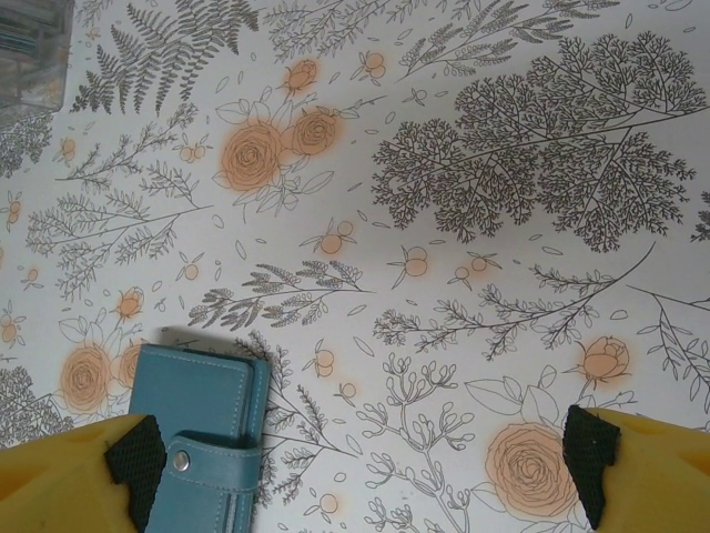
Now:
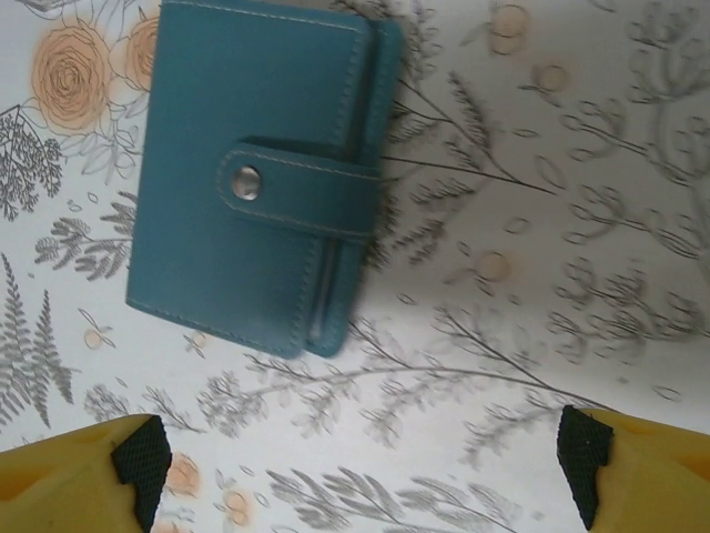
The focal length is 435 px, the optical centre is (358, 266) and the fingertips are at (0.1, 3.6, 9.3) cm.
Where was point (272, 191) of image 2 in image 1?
[195, 466]
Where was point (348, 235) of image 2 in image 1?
[241, 491]
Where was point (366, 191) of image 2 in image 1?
[251, 463]
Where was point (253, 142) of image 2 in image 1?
[185, 435]
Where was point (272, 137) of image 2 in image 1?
[197, 430]
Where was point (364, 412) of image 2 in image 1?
out of view
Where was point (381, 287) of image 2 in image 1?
[267, 518]
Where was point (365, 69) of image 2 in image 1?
[247, 390]
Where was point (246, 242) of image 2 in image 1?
[182, 496]
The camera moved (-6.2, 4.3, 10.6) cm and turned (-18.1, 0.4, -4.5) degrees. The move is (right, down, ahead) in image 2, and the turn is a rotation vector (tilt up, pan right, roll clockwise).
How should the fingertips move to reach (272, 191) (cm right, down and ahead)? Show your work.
Same point in image 1: (195, 466)
Lens distortion: small
Without the rotation = (195, 466) rotated by (18.1, -0.4, 4.5) degrees = (196, 305)
Disparity in y = 305 - 191 = 114 px
Pixels from centre = 305 - 266 = 39 px
Depth = (focal length * move down - pixels from centre * move ahead) / disparity = (435 * 4.3 - 39 * 10.6) / 114 = (1870.5 - 413.4) / 114 = 1457.1 / 114 = 12.8 cm
Right of the camera = (x - centre x) * depth / focal length = (272 - 358) * 12.8 / 435 = -2.5 cm
Down from the camera = (y - centre y) * depth / focal length = (191 - 266) * 12.8 / 435 = -2.2 cm
Offset = (right, down, depth) - fingertips = (-2.5, -2.2, 12.8) - (0.1, 3.6, 9.3) = (-2.6, -5.8, 3.5) cm
Between the fingers? no
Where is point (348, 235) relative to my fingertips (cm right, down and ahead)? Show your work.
Same point in image 1: (241, 491)
Lens distortion: small
Without the rotation = (241, 491) rotated by (18.1, -0.4, 4.5) degrees = (239, 329)
Disparity in x = 239 - 348 = -109 px
Pixels from centre = 239 - 358 = -119 px
Depth = (focal length * move right - pixels from centre * move ahead) / disparity = (435 * (-6.2) - (-119) * 10.6) / (-109) = (-2697 - (-1261.4)) / (-109) = -1435.6 / (-109) = 13.2 cm
Right of the camera = (x - centre x) * depth / focal length = (348 - 358) * 13.2 / 435 = -0.3 cm
Down from the camera = (y - centre y) * depth / focal length = (235 - 266) * 13.2 / 435 = -0.9 cm
Offset = (right, down, depth) - fingertips = (-0.3, -0.9, 13.2) - (0.1, 3.6, 9.3) = (-0.4, -4.5, 3.9) cm
Between the fingers? no
